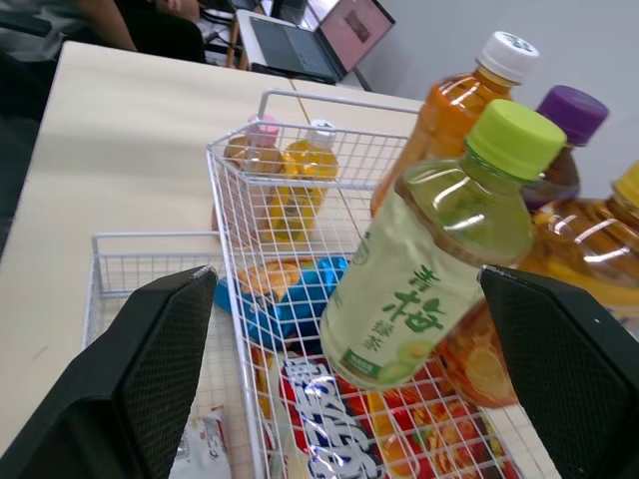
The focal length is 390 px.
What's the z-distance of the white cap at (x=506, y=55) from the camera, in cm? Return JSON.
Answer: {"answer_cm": 21.5}
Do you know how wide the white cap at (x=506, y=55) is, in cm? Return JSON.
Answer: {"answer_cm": 2.9}
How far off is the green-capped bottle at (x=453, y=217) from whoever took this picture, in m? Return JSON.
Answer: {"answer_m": 0.143}
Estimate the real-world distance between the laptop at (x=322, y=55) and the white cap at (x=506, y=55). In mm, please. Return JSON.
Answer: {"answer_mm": 1078}
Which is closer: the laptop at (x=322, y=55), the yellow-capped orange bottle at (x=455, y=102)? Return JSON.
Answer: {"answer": "yellow-capped orange bottle"}
